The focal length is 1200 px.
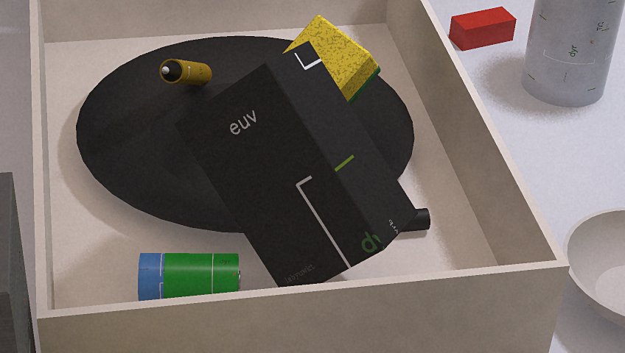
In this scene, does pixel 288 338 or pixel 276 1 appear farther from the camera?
pixel 276 1

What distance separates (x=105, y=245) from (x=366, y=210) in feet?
0.63

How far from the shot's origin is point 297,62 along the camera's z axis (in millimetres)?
719

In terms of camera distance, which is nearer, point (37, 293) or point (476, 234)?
point (37, 293)

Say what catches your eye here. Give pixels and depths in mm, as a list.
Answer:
- marker (185, 72): 846 mm
- box (298, 170): 701 mm

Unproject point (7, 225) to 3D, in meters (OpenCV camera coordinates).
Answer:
(-0.145, 0.023, 0.571)

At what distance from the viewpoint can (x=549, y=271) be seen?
27.12 inches

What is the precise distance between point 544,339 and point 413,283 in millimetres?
105

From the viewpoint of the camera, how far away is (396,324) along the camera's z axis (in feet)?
2.27

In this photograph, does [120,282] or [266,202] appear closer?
[266,202]

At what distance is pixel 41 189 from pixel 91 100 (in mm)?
187

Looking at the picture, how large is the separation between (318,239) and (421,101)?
0.27 m

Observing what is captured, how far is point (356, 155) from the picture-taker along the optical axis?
72.2 cm

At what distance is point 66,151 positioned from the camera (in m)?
0.87

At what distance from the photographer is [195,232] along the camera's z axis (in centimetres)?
80.6

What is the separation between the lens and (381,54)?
995 millimetres

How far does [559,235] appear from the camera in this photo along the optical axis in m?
0.83

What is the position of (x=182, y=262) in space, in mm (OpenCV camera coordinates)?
(-80, 52, 733)
